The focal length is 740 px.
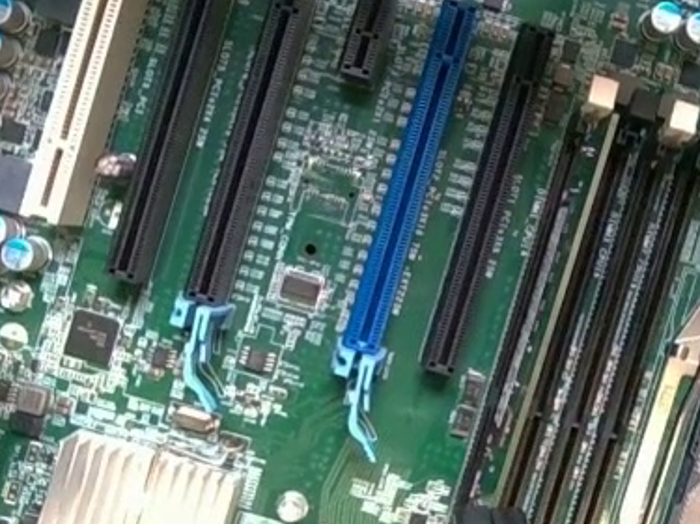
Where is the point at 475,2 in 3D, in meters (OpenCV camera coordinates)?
(0.033, -0.068, 0.189)

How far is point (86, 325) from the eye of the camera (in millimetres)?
197

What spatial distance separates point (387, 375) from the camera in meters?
0.193

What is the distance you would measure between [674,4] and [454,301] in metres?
0.098

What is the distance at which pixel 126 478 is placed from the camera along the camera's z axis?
18.9 cm

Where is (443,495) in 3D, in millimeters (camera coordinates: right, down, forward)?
(25, 61, 192)

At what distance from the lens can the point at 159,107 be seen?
0.186m

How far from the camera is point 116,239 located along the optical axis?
18.7cm

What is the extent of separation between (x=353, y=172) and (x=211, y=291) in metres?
0.047

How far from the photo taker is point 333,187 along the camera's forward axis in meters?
0.192

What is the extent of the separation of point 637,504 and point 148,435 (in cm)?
12.9

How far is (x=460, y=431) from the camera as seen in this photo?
19.1 cm

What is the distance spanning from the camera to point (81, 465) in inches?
7.45

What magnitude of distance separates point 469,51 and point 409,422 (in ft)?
0.322

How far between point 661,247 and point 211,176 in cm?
11.8

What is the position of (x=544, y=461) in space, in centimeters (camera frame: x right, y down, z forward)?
(5.0, 5.2, 18.7)

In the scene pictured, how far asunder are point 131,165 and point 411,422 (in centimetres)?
9.7

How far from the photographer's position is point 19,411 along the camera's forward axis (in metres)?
0.197
